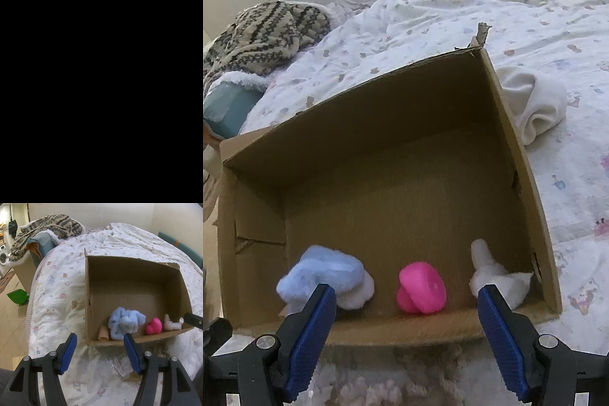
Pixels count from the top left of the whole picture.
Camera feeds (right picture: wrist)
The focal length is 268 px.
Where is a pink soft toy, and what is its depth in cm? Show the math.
Position in the image: (421, 287)
Edge pixels: (421, 261), (421, 312)
Size in pixels = 312 - 261 = 51 px
Actual size ≈ 4.1 cm
Depth = focal length · actual size / size in pixels = 268 · 4.1 / 51 = 21.5 cm
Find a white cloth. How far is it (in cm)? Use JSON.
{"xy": [534, 103], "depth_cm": 22.7}
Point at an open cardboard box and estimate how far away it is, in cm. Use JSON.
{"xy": [536, 198], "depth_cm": 13.1}
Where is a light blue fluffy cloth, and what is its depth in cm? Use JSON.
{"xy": [329, 277], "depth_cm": 21.1}
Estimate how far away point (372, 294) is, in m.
0.25
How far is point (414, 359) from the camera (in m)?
0.20
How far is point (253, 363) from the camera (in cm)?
6.2
